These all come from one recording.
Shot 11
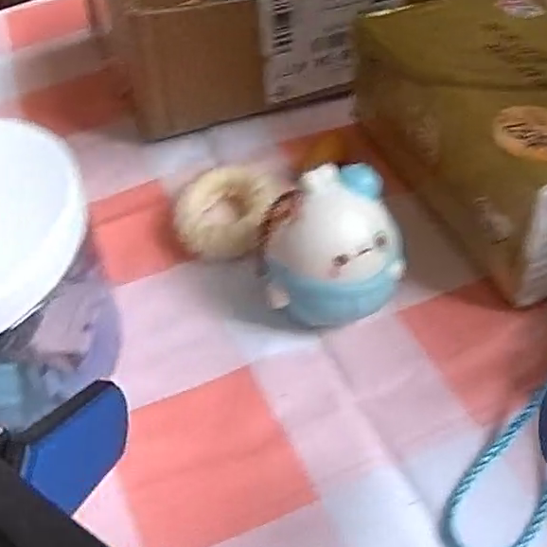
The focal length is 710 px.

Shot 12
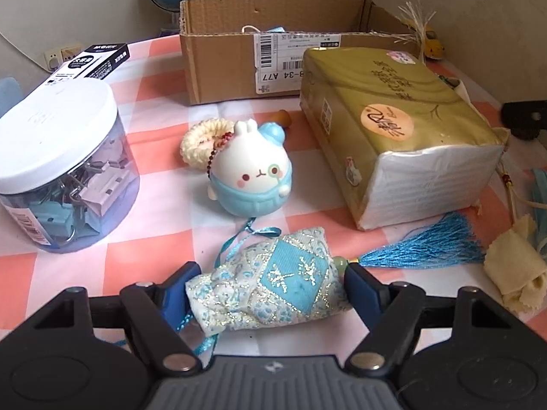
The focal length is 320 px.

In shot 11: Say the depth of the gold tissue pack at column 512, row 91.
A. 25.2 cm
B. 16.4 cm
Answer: A
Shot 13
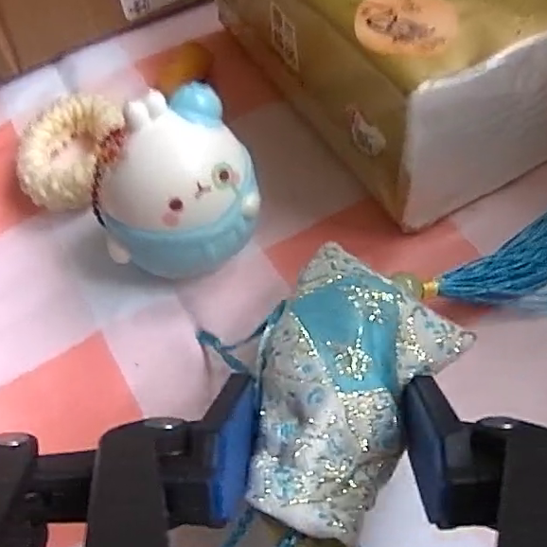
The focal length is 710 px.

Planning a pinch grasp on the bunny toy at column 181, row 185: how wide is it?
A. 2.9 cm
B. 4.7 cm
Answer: B
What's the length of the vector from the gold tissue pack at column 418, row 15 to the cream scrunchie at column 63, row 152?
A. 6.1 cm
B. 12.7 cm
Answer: B
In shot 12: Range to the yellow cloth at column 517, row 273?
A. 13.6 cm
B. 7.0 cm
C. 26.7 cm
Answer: A
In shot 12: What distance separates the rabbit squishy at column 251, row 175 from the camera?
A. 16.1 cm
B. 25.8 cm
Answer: A
